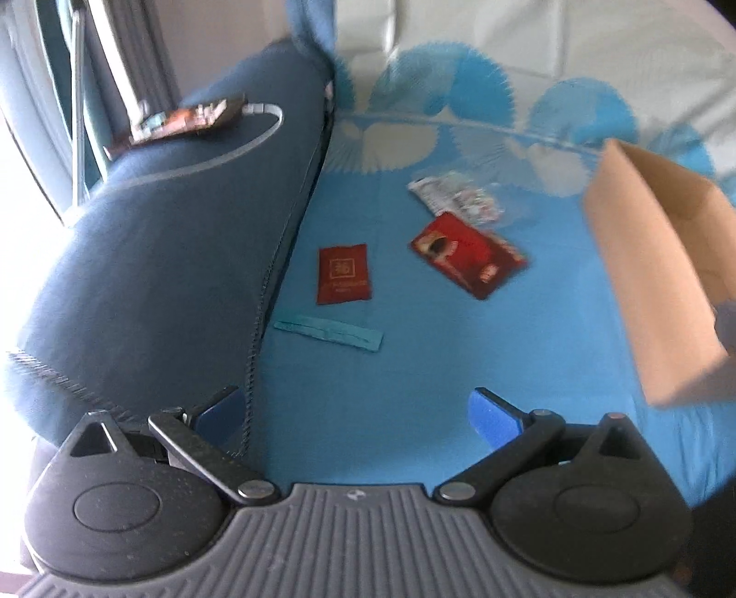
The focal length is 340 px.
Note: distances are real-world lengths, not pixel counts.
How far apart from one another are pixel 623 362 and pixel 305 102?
21.87 inches

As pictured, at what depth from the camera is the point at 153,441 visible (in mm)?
81

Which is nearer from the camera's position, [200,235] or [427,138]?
[200,235]

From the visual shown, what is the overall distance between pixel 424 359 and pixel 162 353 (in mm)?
232

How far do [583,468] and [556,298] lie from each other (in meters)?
0.359

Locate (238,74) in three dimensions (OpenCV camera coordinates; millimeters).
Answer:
(-179, -345, 393)

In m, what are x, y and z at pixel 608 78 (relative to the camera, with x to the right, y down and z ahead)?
(0.492, -0.455, 0.420)

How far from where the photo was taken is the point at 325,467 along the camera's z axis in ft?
0.885

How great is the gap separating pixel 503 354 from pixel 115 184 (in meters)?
0.405

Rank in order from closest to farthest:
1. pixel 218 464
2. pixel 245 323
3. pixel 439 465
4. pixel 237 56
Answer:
pixel 218 464 < pixel 439 465 < pixel 245 323 < pixel 237 56

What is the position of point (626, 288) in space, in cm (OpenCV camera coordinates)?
(34.0, -2.6, 33.8)

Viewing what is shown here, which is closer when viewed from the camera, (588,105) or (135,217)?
(135,217)

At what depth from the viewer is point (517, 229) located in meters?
0.425

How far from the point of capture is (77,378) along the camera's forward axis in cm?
14.6

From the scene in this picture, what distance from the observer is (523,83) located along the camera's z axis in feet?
1.573

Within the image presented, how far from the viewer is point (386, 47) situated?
0.469 m

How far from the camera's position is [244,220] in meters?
0.295

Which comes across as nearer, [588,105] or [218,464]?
[218,464]

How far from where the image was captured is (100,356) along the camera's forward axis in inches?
6.35

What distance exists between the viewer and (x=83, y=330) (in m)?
0.161

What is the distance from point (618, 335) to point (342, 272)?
0.349 m

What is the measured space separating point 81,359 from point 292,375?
19.6 cm

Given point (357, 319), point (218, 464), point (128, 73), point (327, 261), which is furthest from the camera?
point (128, 73)
